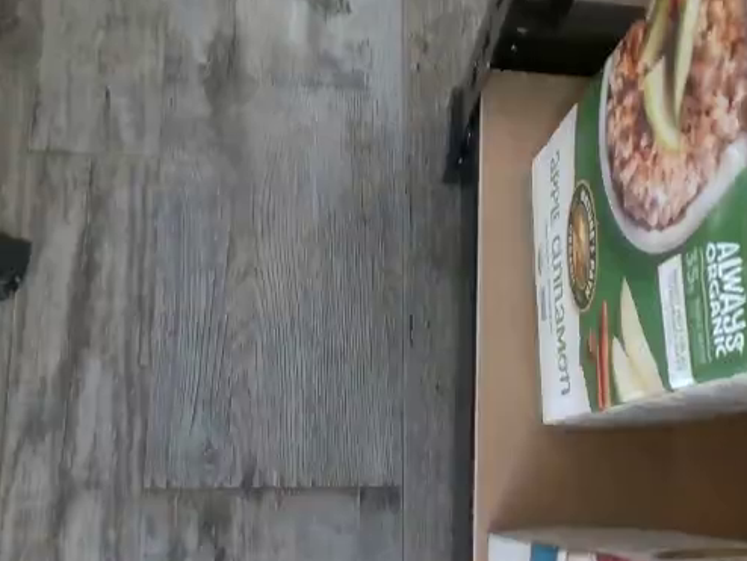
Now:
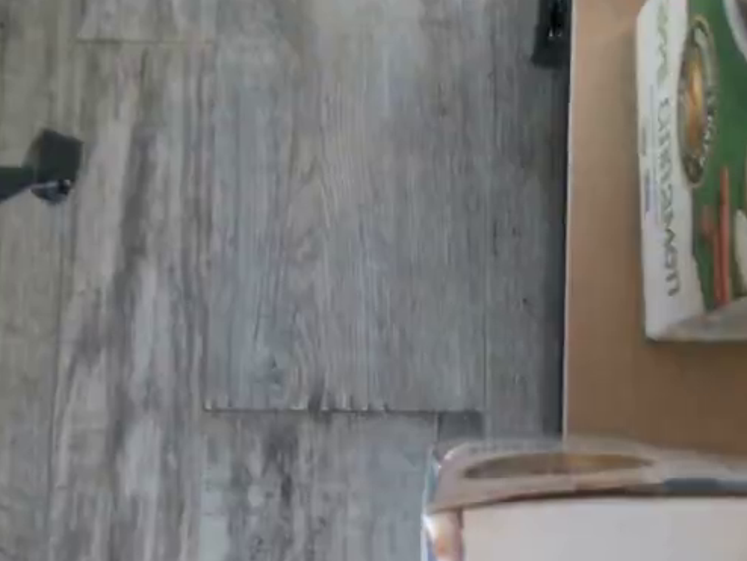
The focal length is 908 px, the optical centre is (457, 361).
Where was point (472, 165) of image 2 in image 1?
[391, 268]
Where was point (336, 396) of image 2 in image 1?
[267, 475]
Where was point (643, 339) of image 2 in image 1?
[541, 425]
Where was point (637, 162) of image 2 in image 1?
[534, 277]
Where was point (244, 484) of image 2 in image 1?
[179, 557]
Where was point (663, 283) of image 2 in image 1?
[557, 383]
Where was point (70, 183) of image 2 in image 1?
[19, 280]
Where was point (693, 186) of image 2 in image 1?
[580, 310]
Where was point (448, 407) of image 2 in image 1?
[369, 482]
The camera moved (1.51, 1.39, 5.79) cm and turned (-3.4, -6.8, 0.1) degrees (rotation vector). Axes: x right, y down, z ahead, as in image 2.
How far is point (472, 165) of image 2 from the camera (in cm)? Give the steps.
Match in image 1: (391, 268)
Lens distortion: small
Corrected for the turn = (391, 268) rotated by (3.4, 6.8, -0.1) degrees = (499, 213)
Shift in y = 213 - 165 = 48 px
Pixels from centre = 213 - 361 = -148 px
Depth = (focal length * move down - pixels from centre * move ahead) / shift = (908 * 1.39 - (-148) * 5.79) / 48 = (1262.12 - (-856.92)) / 48 = 2119.04 / 48 = 44.1 cm
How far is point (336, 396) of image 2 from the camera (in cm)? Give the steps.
Match in image 1: (267, 475)
Lens distortion: small
Corrected for the turn = (267, 475) rotated by (3.4, 6.8, -0.1) degrees = (378, 419)
Shift in x = 378 - 336 = 42 px
Pixels from centre = 378 - 457 = -79 px
Depth = (focal length * move right - pixels from centre * move ahead) / shift = (908 * 1.51 - (-79) * 5.79) / 42 = (1371.08 - (-457.41)) / 42 = 1828.49 / 42 = 43.5 cm
